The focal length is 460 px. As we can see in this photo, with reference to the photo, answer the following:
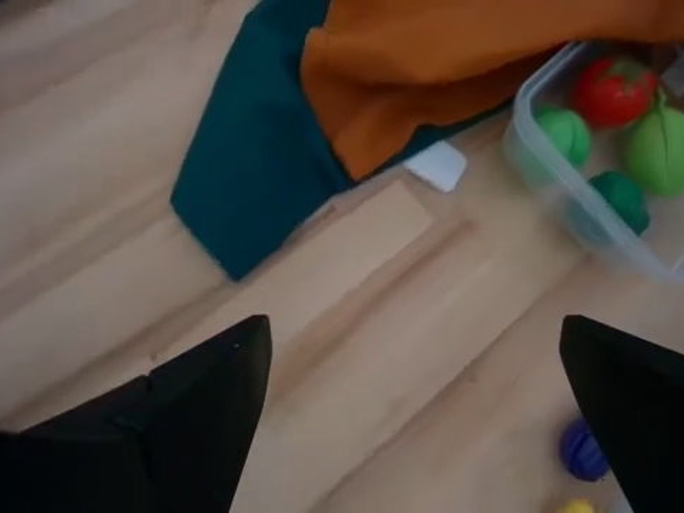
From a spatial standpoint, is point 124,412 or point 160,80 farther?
point 160,80

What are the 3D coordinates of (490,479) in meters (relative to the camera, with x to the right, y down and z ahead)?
(0.103, 0.155, 0.311)

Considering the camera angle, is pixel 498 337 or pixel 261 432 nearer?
pixel 261 432

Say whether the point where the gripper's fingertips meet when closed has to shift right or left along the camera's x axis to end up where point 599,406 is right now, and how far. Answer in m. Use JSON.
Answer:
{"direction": "right", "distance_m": 0.033}

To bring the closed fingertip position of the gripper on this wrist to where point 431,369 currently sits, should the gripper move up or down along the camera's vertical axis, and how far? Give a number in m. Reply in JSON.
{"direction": "down", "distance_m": 0.059}

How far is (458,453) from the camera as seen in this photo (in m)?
0.311

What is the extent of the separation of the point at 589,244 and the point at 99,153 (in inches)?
13.57

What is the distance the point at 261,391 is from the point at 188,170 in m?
0.238

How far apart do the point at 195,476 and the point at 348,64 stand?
11.04 inches

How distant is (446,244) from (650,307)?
17.5 cm

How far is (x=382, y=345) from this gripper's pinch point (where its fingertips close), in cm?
21.3

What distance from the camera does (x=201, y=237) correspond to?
305 mm

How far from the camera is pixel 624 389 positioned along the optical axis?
0.080 metres

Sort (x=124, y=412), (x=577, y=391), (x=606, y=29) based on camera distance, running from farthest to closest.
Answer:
(x=606, y=29)
(x=577, y=391)
(x=124, y=412)

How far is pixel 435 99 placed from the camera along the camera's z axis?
1.099 feet

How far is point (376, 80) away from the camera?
30.8 centimetres

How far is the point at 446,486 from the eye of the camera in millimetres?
306

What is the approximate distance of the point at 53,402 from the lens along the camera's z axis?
287 mm

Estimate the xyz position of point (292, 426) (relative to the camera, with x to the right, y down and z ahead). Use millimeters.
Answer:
(-31, 111, 301)

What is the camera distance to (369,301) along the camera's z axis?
321mm

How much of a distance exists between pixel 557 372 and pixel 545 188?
0.136 metres

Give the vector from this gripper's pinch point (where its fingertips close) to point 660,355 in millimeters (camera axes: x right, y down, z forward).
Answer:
(38, -3, -31)

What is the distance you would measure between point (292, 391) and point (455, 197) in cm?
18.1

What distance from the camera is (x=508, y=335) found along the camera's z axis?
32.9 cm

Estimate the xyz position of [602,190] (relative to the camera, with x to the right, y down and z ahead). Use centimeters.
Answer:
(18.4, -4.7, 31.2)

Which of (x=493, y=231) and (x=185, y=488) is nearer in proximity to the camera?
(x=185, y=488)

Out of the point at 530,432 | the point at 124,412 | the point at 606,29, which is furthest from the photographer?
the point at 530,432
